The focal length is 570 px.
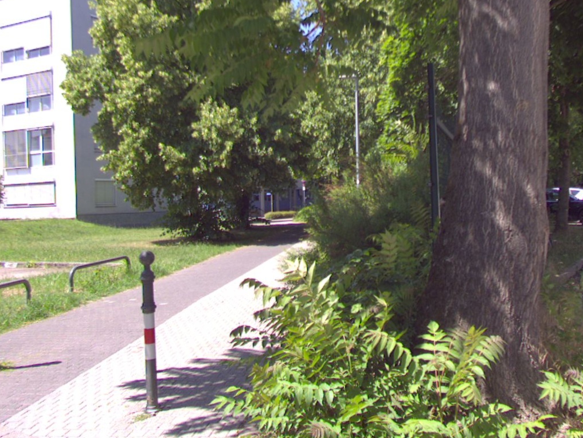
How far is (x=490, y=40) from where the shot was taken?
2.79 meters

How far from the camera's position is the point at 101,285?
9.16 metres

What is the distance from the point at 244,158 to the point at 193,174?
7.04 ft

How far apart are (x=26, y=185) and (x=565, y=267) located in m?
31.8

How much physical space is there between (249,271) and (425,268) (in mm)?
6431

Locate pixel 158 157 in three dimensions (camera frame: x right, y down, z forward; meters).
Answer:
(-4.10, -1.87, 17.88)

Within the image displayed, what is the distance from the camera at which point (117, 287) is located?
9.47m

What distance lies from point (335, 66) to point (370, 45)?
0.28 metres

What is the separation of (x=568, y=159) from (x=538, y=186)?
1442cm

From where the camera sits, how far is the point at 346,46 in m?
3.81

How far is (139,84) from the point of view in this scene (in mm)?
16965

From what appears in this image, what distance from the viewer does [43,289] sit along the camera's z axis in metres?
9.00

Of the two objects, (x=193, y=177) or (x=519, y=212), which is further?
(x=193, y=177)

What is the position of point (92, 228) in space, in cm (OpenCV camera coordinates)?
(-1038, 42, 3045)

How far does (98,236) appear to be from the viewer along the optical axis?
2707 cm

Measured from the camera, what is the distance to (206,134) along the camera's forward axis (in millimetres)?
16512

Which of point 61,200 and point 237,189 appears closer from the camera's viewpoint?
point 237,189

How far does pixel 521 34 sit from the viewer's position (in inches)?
107

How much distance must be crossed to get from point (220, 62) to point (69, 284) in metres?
6.14

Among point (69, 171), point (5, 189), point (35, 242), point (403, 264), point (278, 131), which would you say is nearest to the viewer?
point (403, 264)

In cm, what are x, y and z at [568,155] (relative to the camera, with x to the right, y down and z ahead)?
(770, -171, 1544)

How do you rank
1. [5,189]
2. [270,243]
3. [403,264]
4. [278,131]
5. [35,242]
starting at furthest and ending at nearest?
[5,189] → [35,242] → [270,243] → [278,131] → [403,264]

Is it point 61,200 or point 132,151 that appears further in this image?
point 61,200
